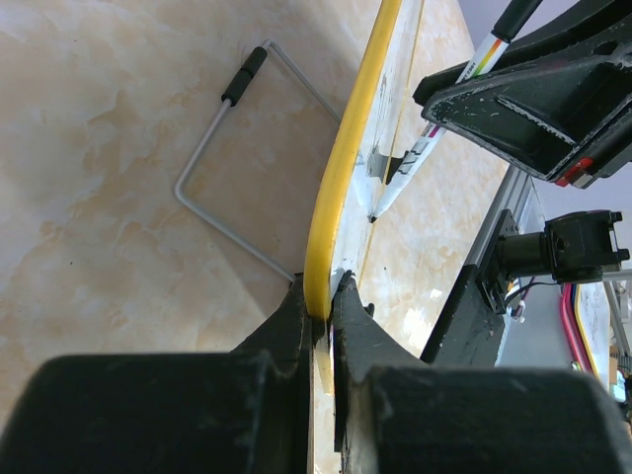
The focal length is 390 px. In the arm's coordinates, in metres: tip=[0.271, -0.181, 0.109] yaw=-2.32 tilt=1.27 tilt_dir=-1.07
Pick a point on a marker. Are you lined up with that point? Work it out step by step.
Marker: pixel (479, 61)
Going straight down, the gripper lands at: (199, 304)
Error right in the picture ≈ 0.061 m
Error up in the picture ≈ 0.111 m
Picture right, in the arm's axes = (cos(yaw), sin(yaw)) = (cos(-2.32), sin(-2.32)) = (-0.681, -0.732)
Picture up, in the arm's axes = (-sin(yaw), cos(yaw)) = (0.732, -0.681)
Move = error right · picture right + error up · picture up = 0.061 · (-0.681, -0.732) + 0.111 · (0.732, -0.681) = (0.040, -0.120) m
Target = tip + move = (0.271, -0.181) + (0.040, -0.120) = (0.311, -0.301) m
Length of the move = √(0.040² + (-0.120)²) = 0.126 m
Lined up (within 0.02 m)? 0.126 ≥ 0.02, so no
